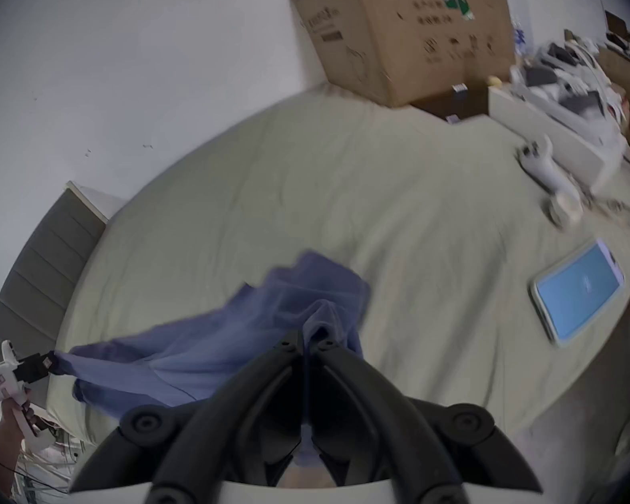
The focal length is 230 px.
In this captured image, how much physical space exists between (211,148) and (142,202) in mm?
402

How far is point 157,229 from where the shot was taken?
526 millimetres

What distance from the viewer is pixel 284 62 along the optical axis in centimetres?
76.5

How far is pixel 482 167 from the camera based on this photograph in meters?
0.268

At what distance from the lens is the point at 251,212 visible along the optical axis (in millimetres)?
392

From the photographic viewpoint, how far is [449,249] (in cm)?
22.5

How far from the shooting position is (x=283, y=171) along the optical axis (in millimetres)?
439

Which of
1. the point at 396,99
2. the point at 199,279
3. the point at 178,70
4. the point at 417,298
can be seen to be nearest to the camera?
the point at 417,298

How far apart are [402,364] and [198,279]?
0.315 meters

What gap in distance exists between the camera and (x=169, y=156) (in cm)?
92.7

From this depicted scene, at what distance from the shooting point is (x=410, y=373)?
173mm

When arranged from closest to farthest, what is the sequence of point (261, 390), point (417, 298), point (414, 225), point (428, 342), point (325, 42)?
point (261, 390)
point (428, 342)
point (417, 298)
point (414, 225)
point (325, 42)

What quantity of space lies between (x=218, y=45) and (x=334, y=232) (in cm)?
100.4

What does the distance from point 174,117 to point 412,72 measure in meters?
1.007

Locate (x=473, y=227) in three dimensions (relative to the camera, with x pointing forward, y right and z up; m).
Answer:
(0.226, 0.187, 0.026)

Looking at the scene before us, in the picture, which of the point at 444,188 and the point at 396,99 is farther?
the point at 396,99

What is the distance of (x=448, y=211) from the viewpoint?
252 millimetres

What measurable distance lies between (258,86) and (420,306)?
1.068 m

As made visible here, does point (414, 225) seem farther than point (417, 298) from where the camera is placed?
Yes

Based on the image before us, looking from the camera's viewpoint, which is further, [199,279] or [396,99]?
[396,99]

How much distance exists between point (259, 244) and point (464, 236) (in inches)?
10.90

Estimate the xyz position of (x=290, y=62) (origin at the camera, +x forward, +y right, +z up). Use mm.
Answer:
(771, -99, 839)

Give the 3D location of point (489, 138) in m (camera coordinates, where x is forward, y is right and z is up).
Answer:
(0.294, 0.317, 0.195)
